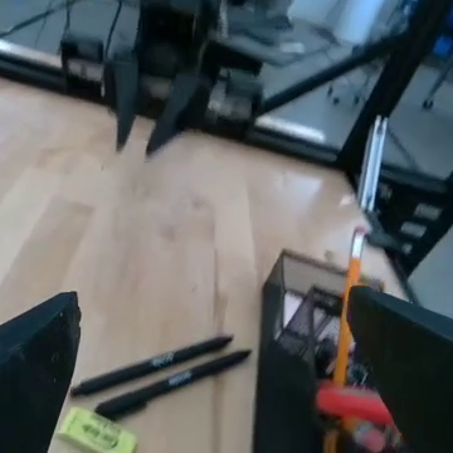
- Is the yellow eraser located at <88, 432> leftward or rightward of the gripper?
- Left
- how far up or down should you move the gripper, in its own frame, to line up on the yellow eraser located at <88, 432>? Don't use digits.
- Down by one hundred fifty-seven millimetres
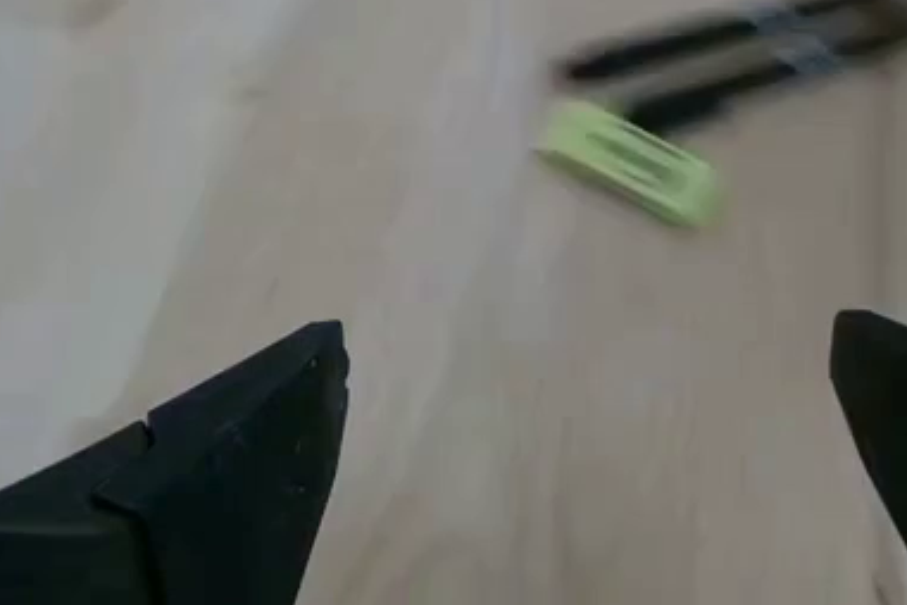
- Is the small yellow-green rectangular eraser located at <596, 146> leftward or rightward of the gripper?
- Right
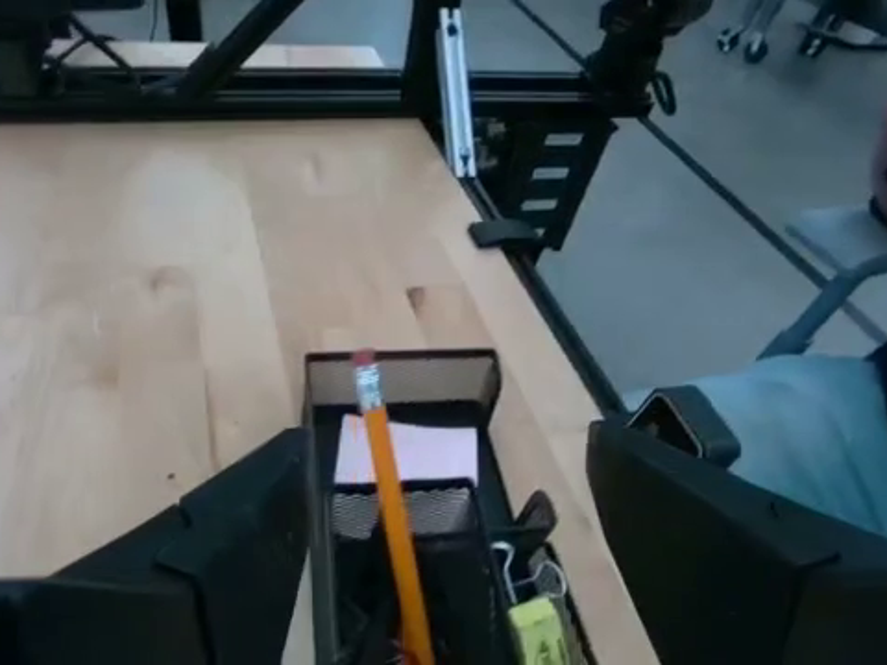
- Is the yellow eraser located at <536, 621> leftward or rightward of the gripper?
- Right
